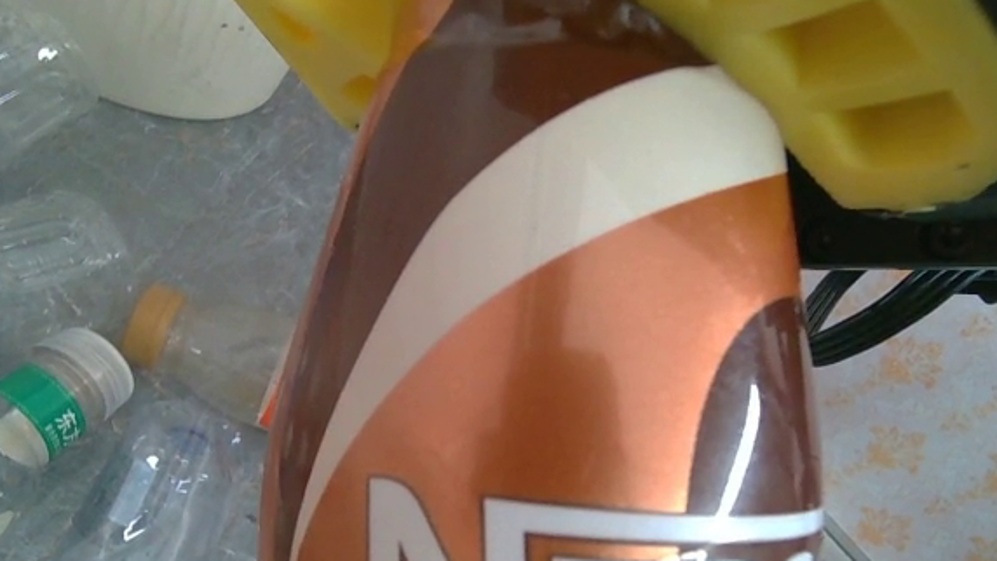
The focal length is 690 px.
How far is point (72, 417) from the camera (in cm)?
27.0
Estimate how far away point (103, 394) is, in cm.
28.3
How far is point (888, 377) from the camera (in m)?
0.594
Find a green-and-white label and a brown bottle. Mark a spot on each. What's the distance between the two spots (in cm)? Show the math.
Green-and-white label: pixel (30, 389), depth ≈ 26.0 cm
Brown bottle: pixel (541, 530), depth ≈ 5.1 cm
Difference across the image ≈ 17.8 cm
Depth difference = 26.0 - 5.1 = 20.9 cm
Distance = √(difference across the image² + depth difference²) = √(17.8² + 20.9²) = 27.5 cm
